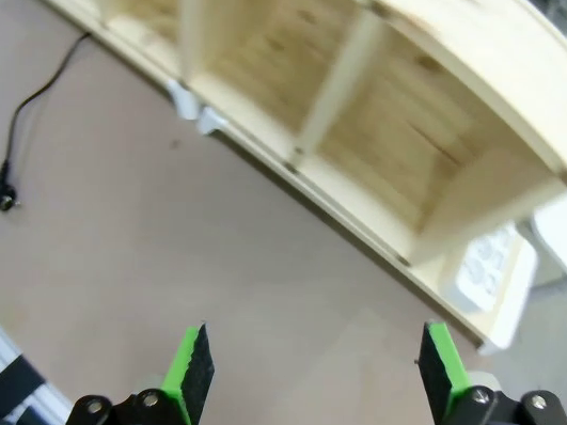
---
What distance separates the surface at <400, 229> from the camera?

Approximately 498 mm

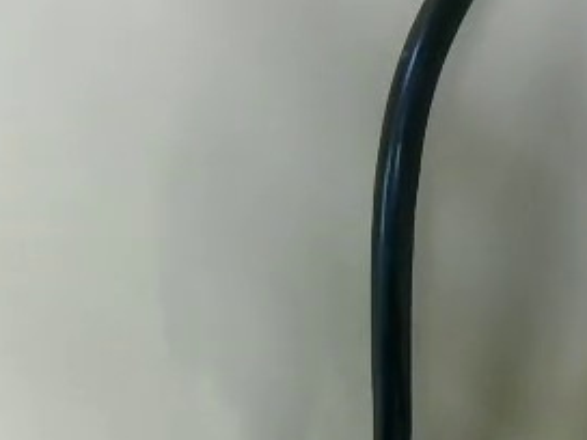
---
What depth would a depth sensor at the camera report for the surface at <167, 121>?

Approximately 154 mm

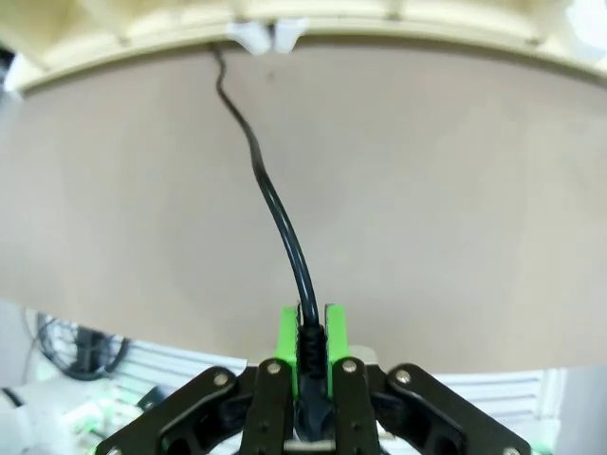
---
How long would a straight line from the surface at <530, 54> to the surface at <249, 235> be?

Approximately 479 mm

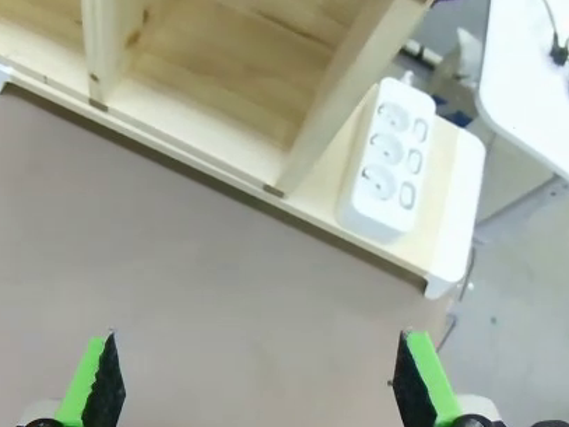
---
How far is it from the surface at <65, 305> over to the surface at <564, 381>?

Approximately 1823 mm

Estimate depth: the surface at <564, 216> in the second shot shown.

Approximately 135 mm

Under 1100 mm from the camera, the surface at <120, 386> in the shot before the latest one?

Yes

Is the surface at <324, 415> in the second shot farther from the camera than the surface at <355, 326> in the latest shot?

No

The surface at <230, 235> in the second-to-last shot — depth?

Approximately 398 mm

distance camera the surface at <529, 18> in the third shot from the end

Approximately 133 mm

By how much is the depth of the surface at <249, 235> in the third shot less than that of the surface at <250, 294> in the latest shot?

107 mm

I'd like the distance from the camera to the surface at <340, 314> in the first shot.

Approximately 507 mm

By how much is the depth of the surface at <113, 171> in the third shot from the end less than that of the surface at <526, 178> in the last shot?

1758 mm

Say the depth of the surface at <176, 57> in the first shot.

Approximately 507 mm

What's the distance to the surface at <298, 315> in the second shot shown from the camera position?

Approximately 151 mm

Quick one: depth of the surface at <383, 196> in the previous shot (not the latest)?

Approximately 382 mm

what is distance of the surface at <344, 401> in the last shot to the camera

Approximately 489 mm

